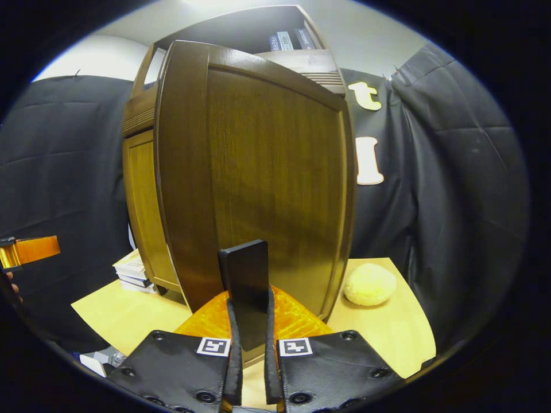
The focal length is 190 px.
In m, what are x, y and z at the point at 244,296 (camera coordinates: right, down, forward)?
(-0.021, 0.075, 0.120)

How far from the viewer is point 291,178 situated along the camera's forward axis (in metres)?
0.198

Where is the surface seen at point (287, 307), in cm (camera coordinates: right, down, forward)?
(1.0, 7.8, 11.0)

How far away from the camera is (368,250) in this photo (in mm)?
993

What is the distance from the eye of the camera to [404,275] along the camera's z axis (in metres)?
0.791

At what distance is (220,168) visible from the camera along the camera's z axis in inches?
5.53

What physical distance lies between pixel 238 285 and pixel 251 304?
2.5cm

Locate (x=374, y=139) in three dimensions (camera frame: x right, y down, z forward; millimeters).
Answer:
(568, -428, 872)

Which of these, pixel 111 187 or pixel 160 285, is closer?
pixel 160 285

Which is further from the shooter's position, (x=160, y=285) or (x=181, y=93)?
(x=160, y=285)

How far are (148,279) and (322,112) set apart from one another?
745 millimetres

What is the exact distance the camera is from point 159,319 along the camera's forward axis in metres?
0.382

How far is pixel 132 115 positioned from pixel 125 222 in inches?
36.93

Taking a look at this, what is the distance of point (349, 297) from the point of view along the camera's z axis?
478mm

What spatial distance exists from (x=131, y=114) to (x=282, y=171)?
514mm

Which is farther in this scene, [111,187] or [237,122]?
[111,187]

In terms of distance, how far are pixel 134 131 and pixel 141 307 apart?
0.639 m

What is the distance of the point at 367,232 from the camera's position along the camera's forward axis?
3.191ft

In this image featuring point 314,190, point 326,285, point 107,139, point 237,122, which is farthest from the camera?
point 107,139

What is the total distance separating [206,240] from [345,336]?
124 millimetres

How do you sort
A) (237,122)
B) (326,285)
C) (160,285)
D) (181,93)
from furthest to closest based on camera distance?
(160,285) → (326,285) → (237,122) → (181,93)

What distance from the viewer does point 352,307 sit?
0.469 m

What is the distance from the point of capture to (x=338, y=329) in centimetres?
37.9
